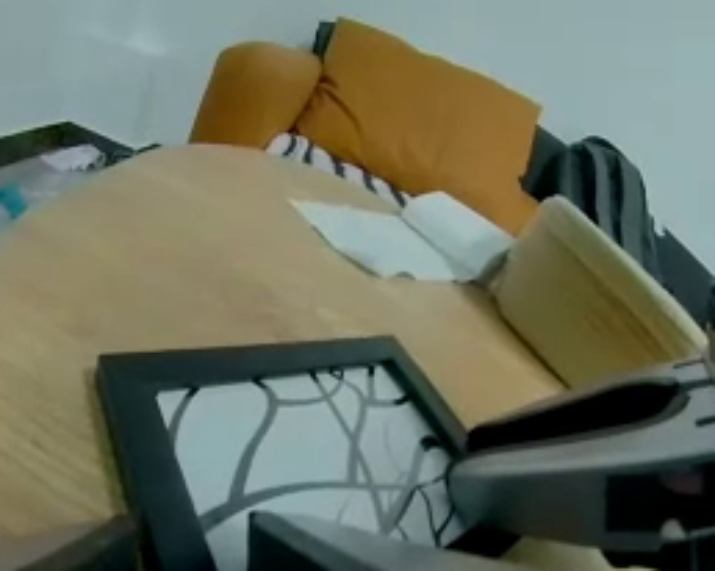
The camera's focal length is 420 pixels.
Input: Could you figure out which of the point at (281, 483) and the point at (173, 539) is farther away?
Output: the point at (281, 483)
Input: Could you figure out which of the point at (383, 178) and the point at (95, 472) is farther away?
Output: the point at (383, 178)
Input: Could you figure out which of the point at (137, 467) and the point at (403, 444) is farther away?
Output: the point at (403, 444)
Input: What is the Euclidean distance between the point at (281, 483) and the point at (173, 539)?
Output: ~4.1 centimeters
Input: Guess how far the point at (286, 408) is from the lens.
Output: ~14.8 centimeters
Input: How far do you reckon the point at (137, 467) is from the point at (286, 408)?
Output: ~5.9 centimeters
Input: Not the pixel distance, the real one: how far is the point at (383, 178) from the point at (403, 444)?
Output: ~77.1 centimeters
